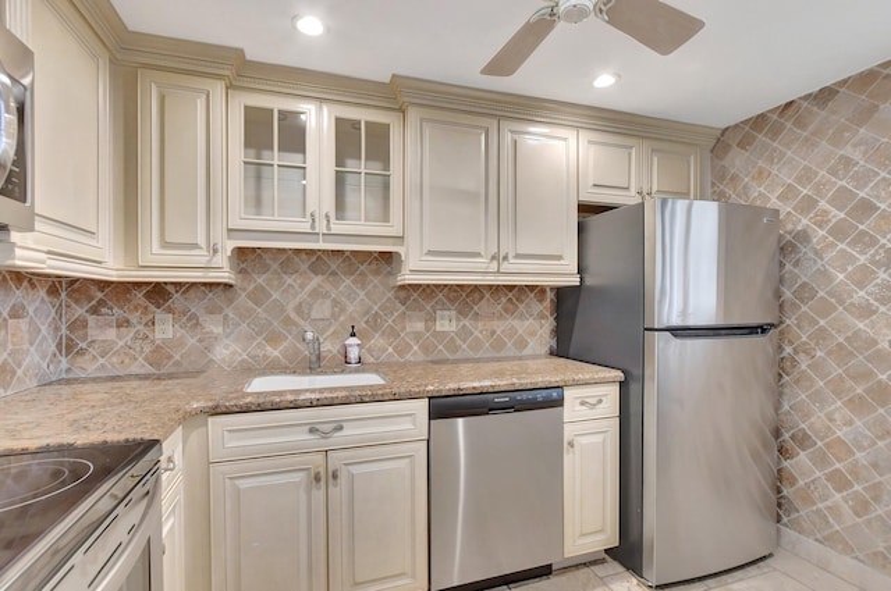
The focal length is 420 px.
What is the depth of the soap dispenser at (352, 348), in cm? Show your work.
Opposite edges: (352, 324), (352, 366)
True size ≈ 20.8 cm
Size in pixels = 366 - 324 = 42 px
Depth = focal length * true size / size in pixels = 420 * 20.8 / 42 = 208.0 cm
